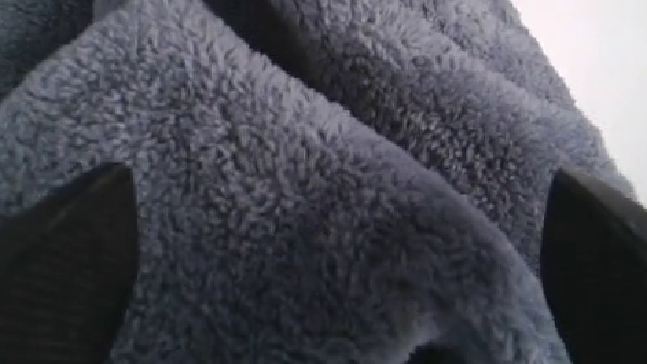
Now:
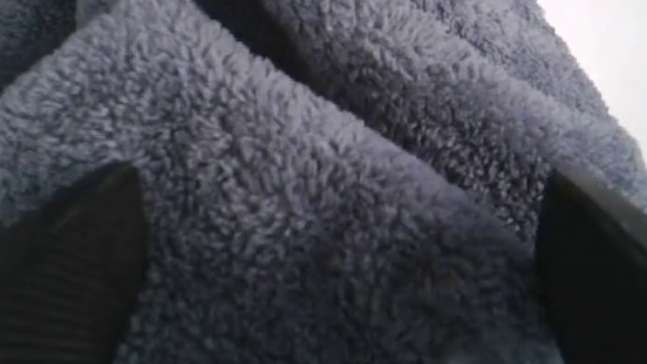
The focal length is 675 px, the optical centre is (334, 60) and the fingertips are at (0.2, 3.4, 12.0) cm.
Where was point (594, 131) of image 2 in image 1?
[560, 119]
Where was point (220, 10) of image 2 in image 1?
[226, 7]
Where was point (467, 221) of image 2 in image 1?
[439, 204]
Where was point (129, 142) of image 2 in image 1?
[138, 125]
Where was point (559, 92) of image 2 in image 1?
[531, 85]
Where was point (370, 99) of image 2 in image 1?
[361, 86]
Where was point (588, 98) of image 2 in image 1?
[557, 91]
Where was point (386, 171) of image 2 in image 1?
[367, 158]
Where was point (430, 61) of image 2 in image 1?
[416, 53]
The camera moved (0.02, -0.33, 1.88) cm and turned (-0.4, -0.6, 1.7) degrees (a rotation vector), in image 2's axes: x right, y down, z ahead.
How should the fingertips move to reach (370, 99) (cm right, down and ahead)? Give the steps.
Same point in image 1: (361, 86)
Lens distortion: small
Without the rotation = (361, 86) rotated by (0.4, 0.6, -1.7) degrees = (369, 80)
Disparity in y = 80 - 99 = -19 px
Pixels from centre = 80 - 60 = 20 px
Depth = (focal length · move down - pixels from centre · move ahead) / disparity = (675 · (-0.33) - 20 · 1.88) / (-19) = (-222.75 - 37.6) / (-19) = -260.35 / (-19) = 13.7 cm
Right of the camera = (x - centre x) · depth / focal length = (370 - 334) · 13.7 / 675 = 0.7 cm
Down from the camera = (y - centre y) · depth / focal length = (99 - 60) · 13.7 / 675 = 0.8 cm
From the fingertips = (right, down, depth) - fingertips = (0.7, 0.8, 13.7) - (0.2, 3.4, 12.0) = (0.5, -2.6, 1.7) cm
Between the fingers? no
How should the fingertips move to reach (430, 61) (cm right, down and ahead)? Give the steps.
Same point in image 1: (416, 53)
Lens distortion: small
Without the rotation = (416, 53) rotated by (0.4, 0.6, -1.7) degrees = (423, 46)
Disparity in y = 46 - 61 = -15 px
Pixels from centre = 46 - 60 = -14 px
Depth = (focal length · move down - pixels from centre · move ahead) / disparity = (675 · (-0.33) - (-14) · 1.88) / (-15) = (-222.75 - (-26.32)) / (-15) = -196.43 / (-15) = 13.1 cm
Right of the camera = (x - centre x) · depth / focal length = (430 - 334) · 13.1 / 675 = 1.9 cm
Down from the camera = (y - centre y) · depth / focal length = (61 - 60) · 13.1 / 675 = 0.0 cm
From the fingertips = (right, down, depth) - fingertips = (1.9, 0.0, 13.1) - (0.2, 3.4, 12.0) = (1.7, -3.4, 1.1) cm
Between the fingers? no
